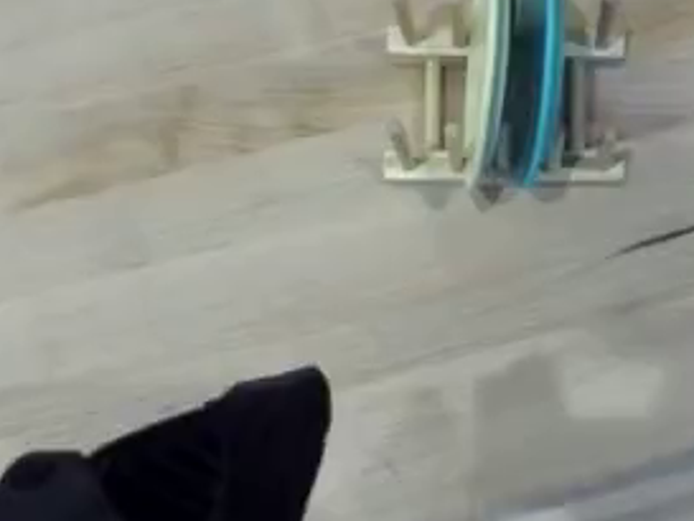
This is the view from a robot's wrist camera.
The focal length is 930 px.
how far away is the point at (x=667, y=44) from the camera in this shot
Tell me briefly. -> The point at (x=667, y=44) sits about 0.496 m away.
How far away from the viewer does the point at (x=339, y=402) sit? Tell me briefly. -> The camera is 0.493 m from the point at (x=339, y=402).
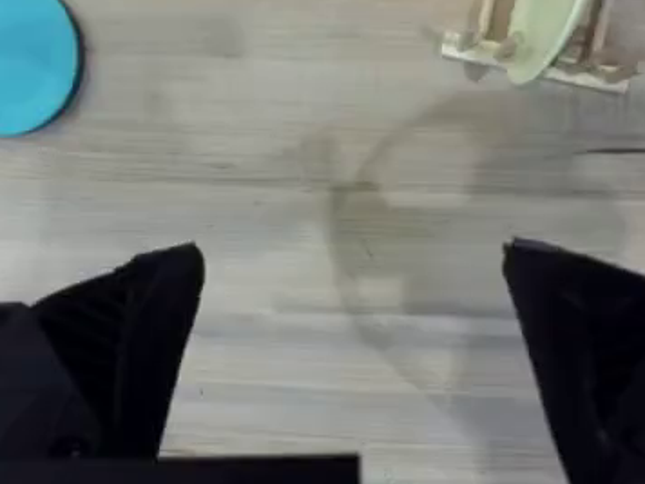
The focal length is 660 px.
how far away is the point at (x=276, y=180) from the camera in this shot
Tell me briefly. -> The point at (x=276, y=180) sits about 0.474 m away.
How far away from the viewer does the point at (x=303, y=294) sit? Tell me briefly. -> The camera is 0.482 m from the point at (x=303, y=294).
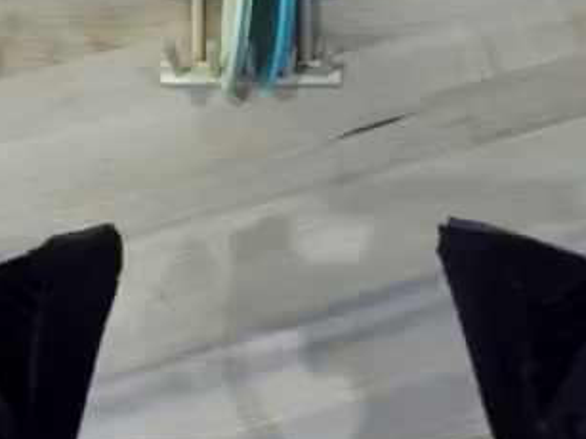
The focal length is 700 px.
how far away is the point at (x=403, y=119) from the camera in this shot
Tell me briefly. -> The point at (x=403, y=119) sits about 0.500 m away.
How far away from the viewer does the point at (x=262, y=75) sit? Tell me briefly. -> The camera is 0.434 m from the point at (x=262, y=75).
